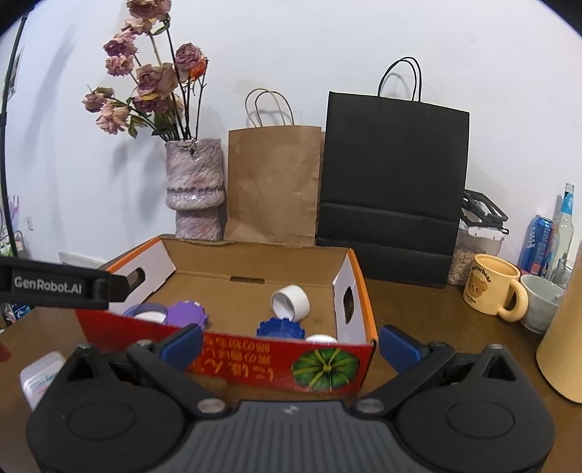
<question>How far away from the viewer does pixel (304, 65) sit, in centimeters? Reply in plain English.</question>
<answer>The range from the camera to pixel (304, 65) is 46.3 cm.</answer>
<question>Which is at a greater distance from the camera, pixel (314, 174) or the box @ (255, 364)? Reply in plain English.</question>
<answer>Between pixel (314, 174) and the box @ (255, 364), the greater distance from the camera belongs to pixel (314, 174).</answer>
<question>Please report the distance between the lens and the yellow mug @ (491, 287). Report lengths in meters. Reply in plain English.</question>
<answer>The camera is separated from the yellow mug @ (491, 287) by 0.353 m.</answer>
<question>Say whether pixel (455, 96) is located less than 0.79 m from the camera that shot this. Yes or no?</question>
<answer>Yes</answer>
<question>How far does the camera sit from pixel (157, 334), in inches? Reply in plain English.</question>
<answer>Seen from the camera, pixel (157, 334) lies at a depth of 8.9 in.</answer>
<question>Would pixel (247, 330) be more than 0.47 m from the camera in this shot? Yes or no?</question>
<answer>No</answer>
